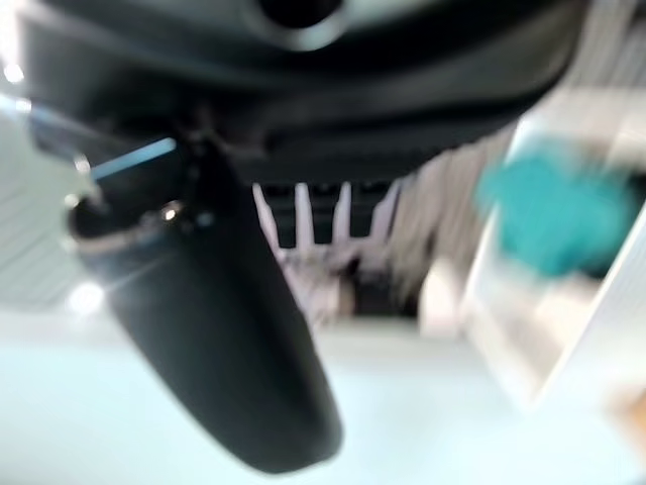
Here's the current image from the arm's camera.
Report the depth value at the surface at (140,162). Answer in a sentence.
Looking through the camera, the surface at (140,162) is about 63 millimeters away.
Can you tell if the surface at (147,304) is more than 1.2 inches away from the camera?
yes
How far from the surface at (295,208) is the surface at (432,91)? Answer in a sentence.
The distance of the surface at (432,91) from the surface at (295,208) is about 78 millimeters.
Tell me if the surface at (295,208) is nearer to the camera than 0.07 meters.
no
